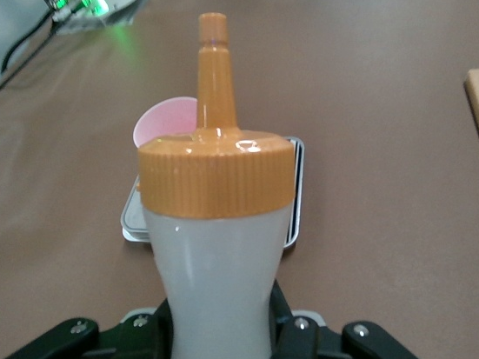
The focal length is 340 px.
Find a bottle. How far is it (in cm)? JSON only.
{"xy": [217, 182], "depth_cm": 9.9}
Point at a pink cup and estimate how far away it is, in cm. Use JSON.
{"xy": [173, 116], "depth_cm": 34.1}
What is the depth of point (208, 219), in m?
0.102
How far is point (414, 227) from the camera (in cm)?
34.1
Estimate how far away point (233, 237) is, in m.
0.106
